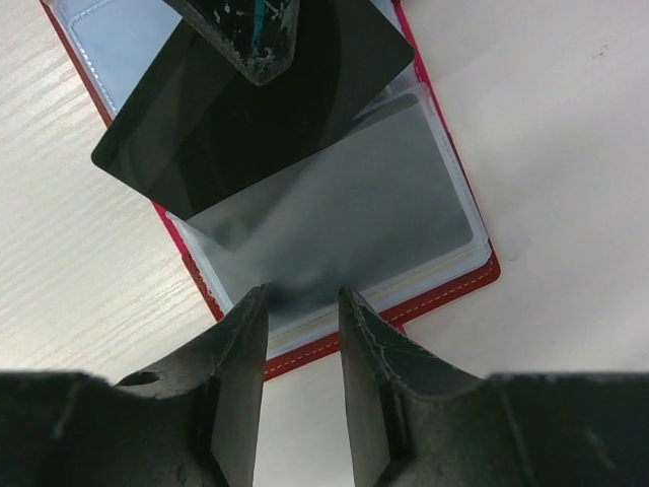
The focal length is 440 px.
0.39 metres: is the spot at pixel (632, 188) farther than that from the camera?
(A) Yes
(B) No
B

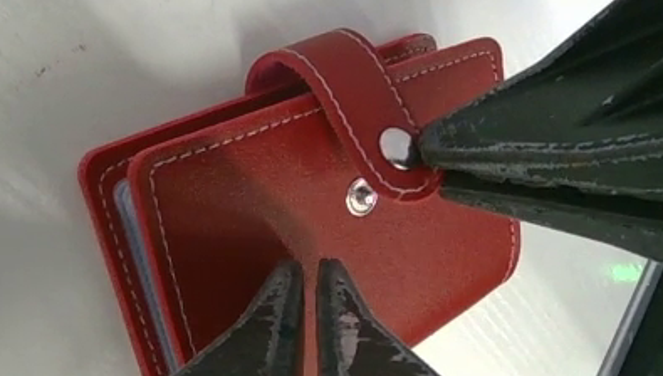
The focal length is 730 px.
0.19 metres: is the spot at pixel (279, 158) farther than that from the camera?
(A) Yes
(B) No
B

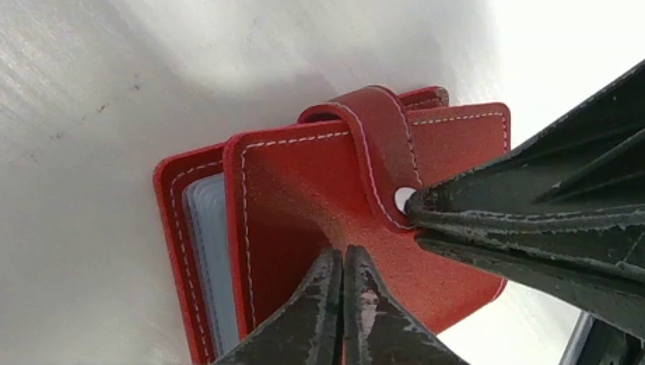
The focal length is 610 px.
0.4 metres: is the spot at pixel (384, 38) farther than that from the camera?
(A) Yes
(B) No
B

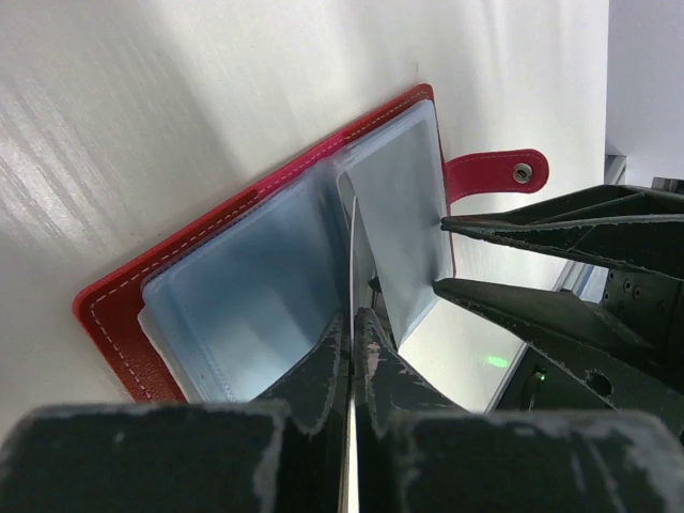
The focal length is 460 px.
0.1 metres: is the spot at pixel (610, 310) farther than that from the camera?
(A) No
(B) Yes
B

